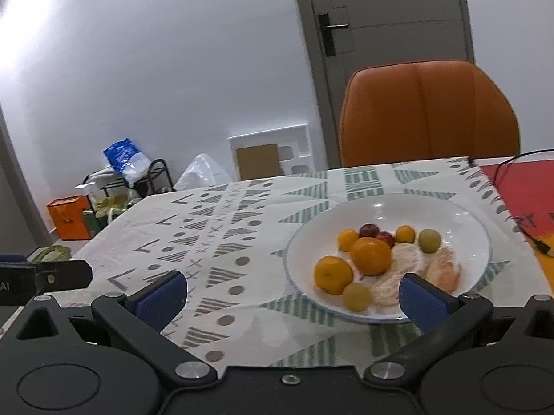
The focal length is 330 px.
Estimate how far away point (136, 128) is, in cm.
198.2
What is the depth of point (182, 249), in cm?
45.8
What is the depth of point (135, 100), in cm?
189.8
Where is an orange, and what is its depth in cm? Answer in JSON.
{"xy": [371, 257], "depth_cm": 31.5}
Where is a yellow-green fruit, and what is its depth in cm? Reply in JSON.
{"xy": [357, 297], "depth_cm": 28.1}
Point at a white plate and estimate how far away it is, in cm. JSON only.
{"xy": [463, 233], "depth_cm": 32.0}
